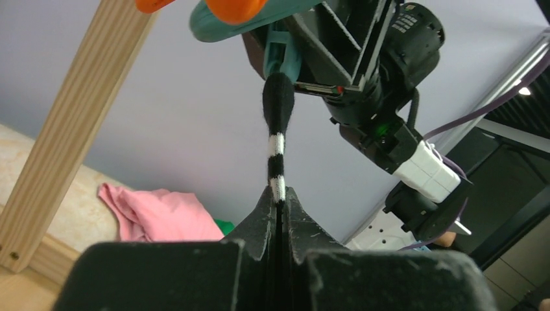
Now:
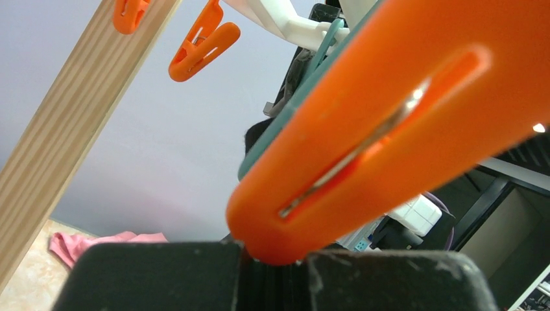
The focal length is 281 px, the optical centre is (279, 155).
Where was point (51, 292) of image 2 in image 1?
[98, 229]
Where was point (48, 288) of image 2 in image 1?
[96, 225]
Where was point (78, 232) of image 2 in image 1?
[121, 185]
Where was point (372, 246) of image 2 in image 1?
[386, 210]
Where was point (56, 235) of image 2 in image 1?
[103, 185]
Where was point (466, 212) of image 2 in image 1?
[525, 204]
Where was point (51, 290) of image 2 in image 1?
[98, 227]
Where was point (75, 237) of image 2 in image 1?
[118, 188]
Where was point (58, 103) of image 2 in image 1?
[87, 58]
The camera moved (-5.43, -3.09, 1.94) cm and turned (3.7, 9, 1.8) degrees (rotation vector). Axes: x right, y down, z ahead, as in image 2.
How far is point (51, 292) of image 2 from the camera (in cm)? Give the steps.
In image 1: (98, 229)
Lens distortion: small
Without the rotation = (98, 229) rotated by (-3.7, -9, -1.8) degrees = (26, 267)
Parallax in x = 26 - 51 = -25 px
Pixels from centre = 26 - 279 = -253 px
Depth = (focal length * move right - pixels from centre * move ahead) / parallax = (281 * (-5.43) - (-253) * 1.94) / (-25) = (-1525.83 - (-490.82)) / (-25) = -1035.01 / (-25) = 41.4 cm
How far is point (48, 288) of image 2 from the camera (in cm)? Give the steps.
In image 1: (96, 225)
Lens distortion: small
Without the rotation = (96, 225) rotated by (-3.7, -9, -1.8) degrees = (23, 263)
Parallax in x = 23 - 48 = -25 px
Pixels from centre = 23 - 279 = -256 px
Depth = (focal length * move right - pixels from centre * move ahead) / parallax = (281 * (-5.43) - (-256) * 1.94) / (-25) = (-1525.83 - (-496.64)) / (-25) = -1029.19 / (-25) = 41.2 cm
